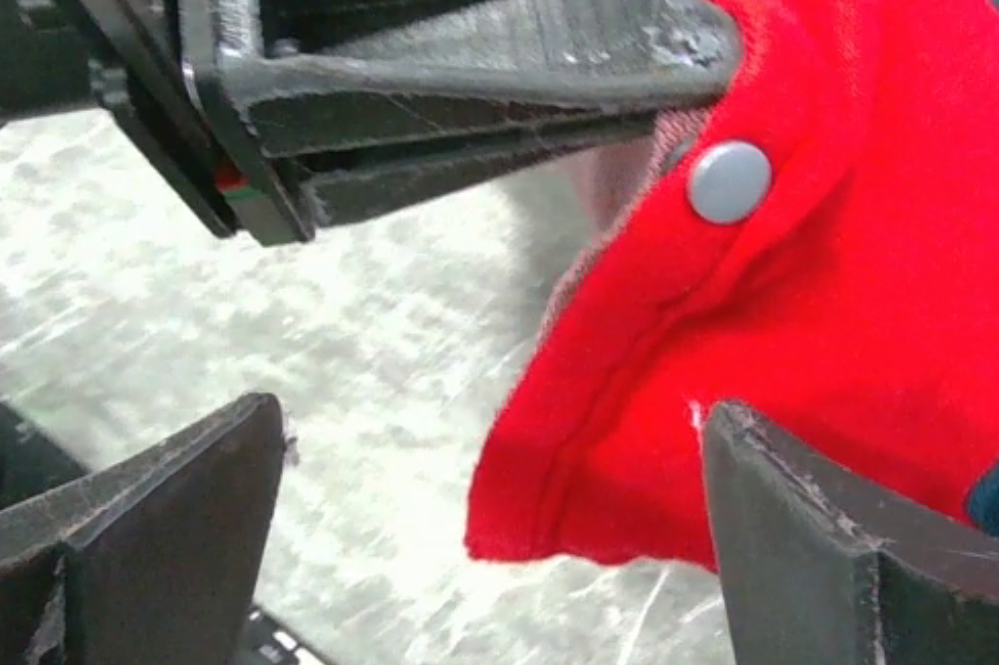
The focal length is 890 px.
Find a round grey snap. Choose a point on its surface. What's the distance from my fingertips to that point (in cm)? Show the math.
Where the fingertips would meet: pixel (491, 418), depth ≈ 14.9 cm
Round grey snap: pixel (729, 172), depth ≈ 14.3 cm
Ahead = object depth - fingertip depth = 14.3 - 14.9 = -0.6 cm
Right of the fingertips ≈ 3.9 cm
Down from the fingertips ≈ -4.0 cm
Total distance = sqrt(ahead^2 + right^2 + down^2) = sqrt((-0.6)^2 + 3.9^2 + (-4.0)^2) = 5.6 cm
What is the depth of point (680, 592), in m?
0.400
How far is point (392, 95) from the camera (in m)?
0.128
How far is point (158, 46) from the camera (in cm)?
12.0
